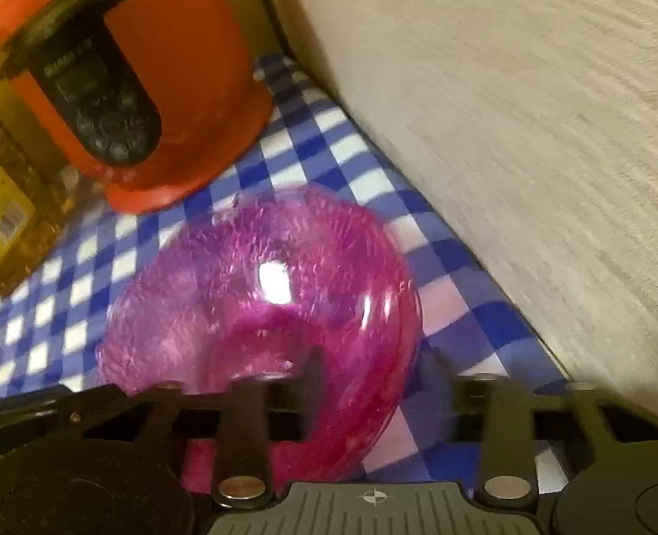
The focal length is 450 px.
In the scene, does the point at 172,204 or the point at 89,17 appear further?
the point at 172,204

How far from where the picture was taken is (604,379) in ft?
0.54

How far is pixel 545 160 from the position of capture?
0.14m

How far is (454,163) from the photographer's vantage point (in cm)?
22.2

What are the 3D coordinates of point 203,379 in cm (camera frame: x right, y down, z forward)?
(-7.5, 6.7, 25.8)

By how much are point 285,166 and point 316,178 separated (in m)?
0.04

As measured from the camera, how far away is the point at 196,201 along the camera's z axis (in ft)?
1.27

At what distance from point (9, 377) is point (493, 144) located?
1.438ft

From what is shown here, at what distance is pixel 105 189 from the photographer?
44.3 cm

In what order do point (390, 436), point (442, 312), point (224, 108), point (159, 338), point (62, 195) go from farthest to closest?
point (62, 195) → point (224, 108) → point (159, 338) → point (442, 312) → point (390, 436)

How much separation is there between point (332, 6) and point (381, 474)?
0.29 meters

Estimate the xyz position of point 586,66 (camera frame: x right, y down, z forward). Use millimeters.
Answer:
(64, -51, 93)

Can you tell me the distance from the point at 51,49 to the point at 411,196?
286 mm

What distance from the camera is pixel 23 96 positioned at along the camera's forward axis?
31.0cm

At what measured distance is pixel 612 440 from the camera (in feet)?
0.20

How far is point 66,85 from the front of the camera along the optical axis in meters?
0.28

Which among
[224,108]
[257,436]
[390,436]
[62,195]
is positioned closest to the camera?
[257,436]

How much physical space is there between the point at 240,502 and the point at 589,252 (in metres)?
0.14

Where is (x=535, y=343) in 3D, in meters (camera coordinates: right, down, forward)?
(0.103, 0.039, 0.210)

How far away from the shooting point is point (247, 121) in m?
0.40

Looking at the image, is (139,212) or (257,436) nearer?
(257,436)

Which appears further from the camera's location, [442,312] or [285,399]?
[442,312]

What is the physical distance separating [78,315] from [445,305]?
30.7cm
